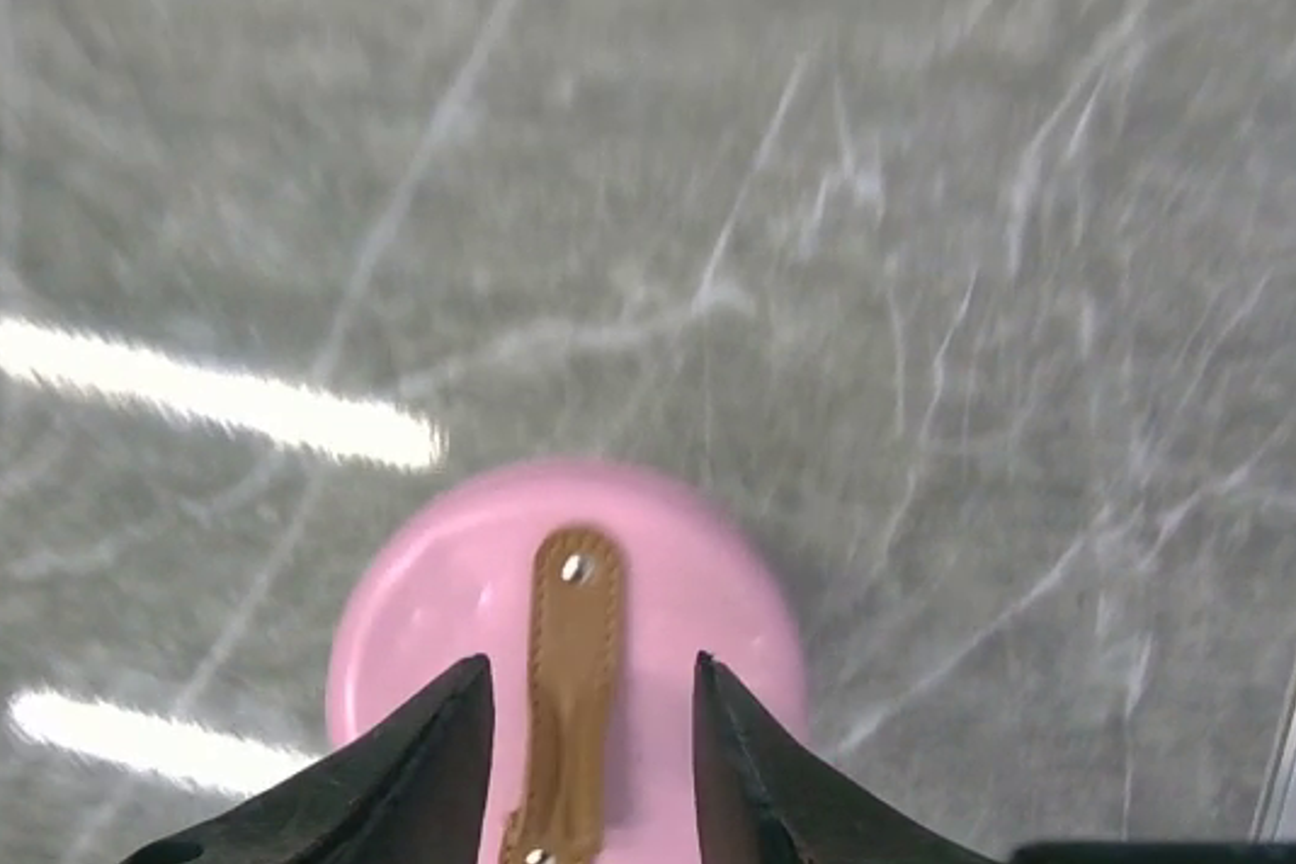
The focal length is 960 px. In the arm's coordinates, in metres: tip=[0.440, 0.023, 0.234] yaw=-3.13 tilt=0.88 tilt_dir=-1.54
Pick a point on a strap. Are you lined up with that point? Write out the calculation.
Strap: at (569, 714)
Going straight down, the gripper lands at: (605, 652)
Gap right in the image ≈ -0.008 m
Gap up in the image ≈ -0.013 m
Image right, in the arm's axes = (cos(yaw), sin(yaw)) = (cos(-3.13), sin(-3.13)) = (-1.000, -0.012)
Image up, in the arm's axes = (-sin(yaw), cos(yaw)) = (0.012, -1.000)
Move = gap right × image right + gap up × image up = -0.008 × (-1.000, -0.012) + (-0.013) × (0.012, -1.000) = (0.008, 0.013) m
Goal = tip + move = (0.440, 0.023) + (0.008, 0.013) = (0.448, 0.036) m
Length of the move = √(0.008² + 0.013²) = 0.015 m
Lined up (within 0.02 m)? 0.015 < 0.02, so yes
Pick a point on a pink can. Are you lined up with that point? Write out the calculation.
Pink can: at (692, 620)
Going straight down, the gripper lands at: (605, 652)
Gap right in the image ≈ 0.018 m
Gap up in the image ≈ 0.007 m
Image right, in the arm's axes = (cos(yaw), sin(yaw)) = (cos(-3.13), sin(-3.13)) = (-1.000, -0.012)
Image up, in the arm's axes = (-sin(yaw), cos(yaw)) = (0.012, -1.000)
Move = gap right × image right + gap up × image up = 0.018 × (-1.000, -0.012) + 0.007 × (0.012, -1.000) = (-0.018, -0.007) m
Goal = tip + move = (0.440, 0.023) + (-0.018, -0.007) = (0.422, 0.016) m
Length of the move = √((-0.018)² + (-0.007)²) = 0.019 m
Lined up (within 0.02 m)? 0.019 < 0.02, so yes
